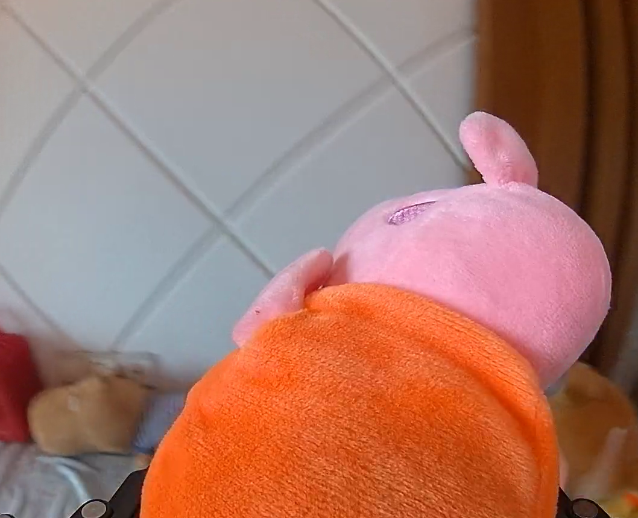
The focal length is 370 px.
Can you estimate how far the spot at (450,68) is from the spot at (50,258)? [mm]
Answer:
871
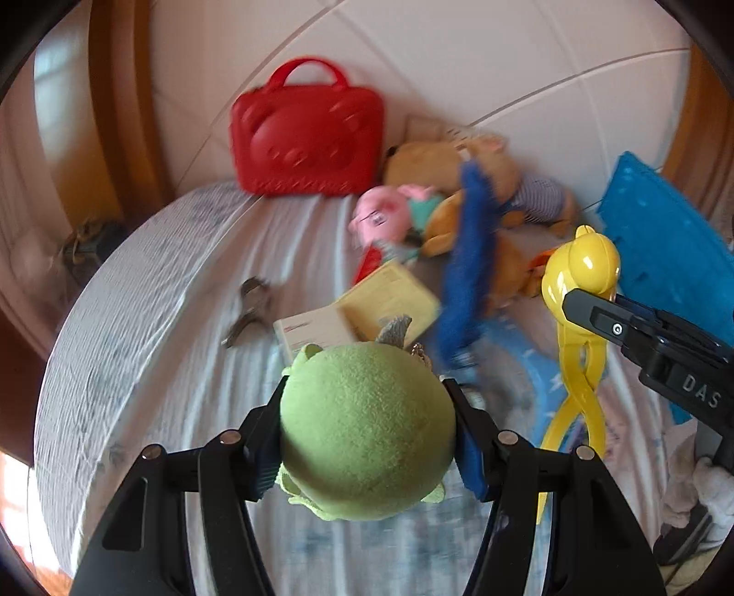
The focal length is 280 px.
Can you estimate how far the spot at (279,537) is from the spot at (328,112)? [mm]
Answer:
580
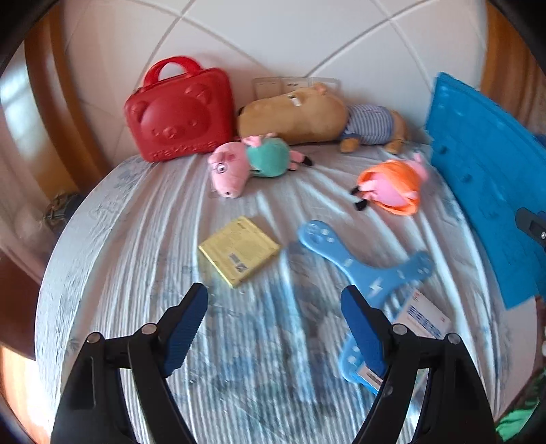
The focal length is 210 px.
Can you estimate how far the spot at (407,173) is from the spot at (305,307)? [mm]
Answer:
320
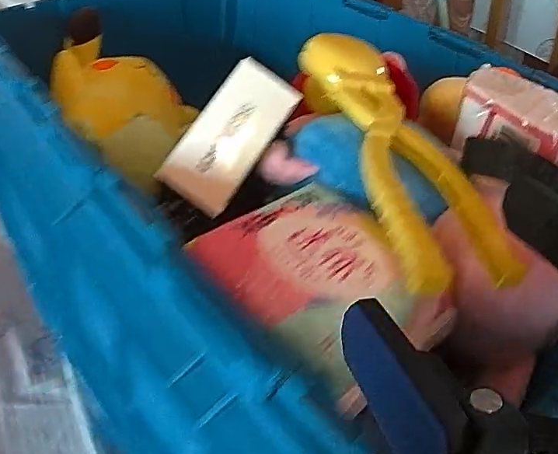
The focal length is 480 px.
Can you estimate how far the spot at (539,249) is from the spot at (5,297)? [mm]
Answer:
516
